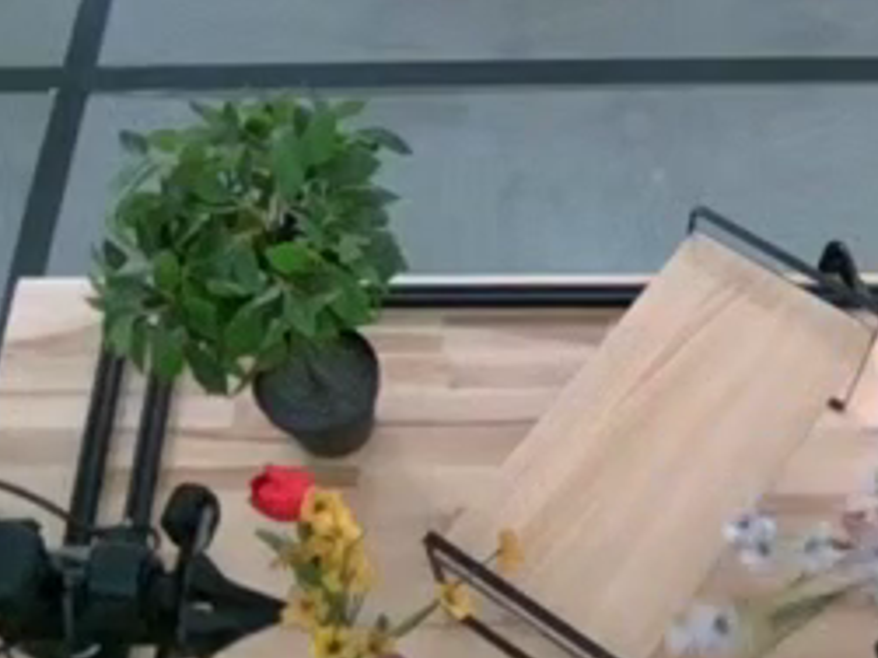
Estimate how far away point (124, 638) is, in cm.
82.7
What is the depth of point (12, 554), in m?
0.763
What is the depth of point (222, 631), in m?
0.842
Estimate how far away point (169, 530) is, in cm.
85.1
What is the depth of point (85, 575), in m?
0.839
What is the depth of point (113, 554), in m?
0.779
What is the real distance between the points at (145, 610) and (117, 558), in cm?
5.6
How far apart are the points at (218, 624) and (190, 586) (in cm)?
3.5
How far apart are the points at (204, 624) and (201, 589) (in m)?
0.027
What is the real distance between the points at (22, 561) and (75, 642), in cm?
9.9
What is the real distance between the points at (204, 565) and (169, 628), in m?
0.054
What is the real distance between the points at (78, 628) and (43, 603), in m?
0.038
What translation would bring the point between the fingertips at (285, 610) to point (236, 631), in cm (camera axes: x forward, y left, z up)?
0.5, 3.8, -1.7
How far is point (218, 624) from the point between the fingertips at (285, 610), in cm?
4.9
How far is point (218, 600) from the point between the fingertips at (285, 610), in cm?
5.2
